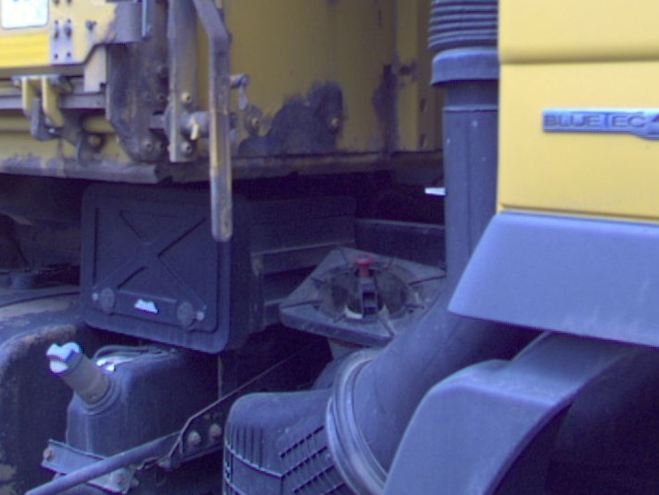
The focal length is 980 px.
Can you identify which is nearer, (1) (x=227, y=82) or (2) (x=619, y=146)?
(1) (x=227, y=82)

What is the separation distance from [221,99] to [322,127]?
0.41 m

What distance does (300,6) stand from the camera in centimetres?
189

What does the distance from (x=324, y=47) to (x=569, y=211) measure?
110 cm

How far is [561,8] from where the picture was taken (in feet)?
8.90

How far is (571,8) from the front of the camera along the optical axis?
9.16 feet

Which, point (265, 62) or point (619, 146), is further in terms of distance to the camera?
point (619, 146)

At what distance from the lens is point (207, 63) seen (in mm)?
1553

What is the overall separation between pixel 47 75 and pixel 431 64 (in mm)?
685

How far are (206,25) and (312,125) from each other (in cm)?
30

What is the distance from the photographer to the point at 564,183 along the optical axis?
2.79 m

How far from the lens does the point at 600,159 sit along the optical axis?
283 cm

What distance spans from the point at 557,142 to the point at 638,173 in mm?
245

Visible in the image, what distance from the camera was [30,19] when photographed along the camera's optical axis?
1.91 metres

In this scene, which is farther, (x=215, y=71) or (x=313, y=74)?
(x=313, y=74)

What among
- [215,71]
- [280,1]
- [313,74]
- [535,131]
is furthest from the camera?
[535,131]

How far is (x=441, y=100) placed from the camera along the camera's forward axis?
4.33 feet

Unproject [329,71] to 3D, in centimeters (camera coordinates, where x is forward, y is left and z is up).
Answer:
(198, 0, 35)

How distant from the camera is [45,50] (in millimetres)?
1581

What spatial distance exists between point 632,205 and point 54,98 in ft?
5.72

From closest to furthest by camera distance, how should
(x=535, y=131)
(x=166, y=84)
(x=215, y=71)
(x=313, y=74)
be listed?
(x=166, y=84) < (x=215, y=71) < (x=313, y=74) < (x=535, y=131)

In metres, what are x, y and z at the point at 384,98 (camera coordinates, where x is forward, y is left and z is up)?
(2.09, -0.12, 0.31)

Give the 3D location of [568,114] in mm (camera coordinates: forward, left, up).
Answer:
(2790, -670, 366)
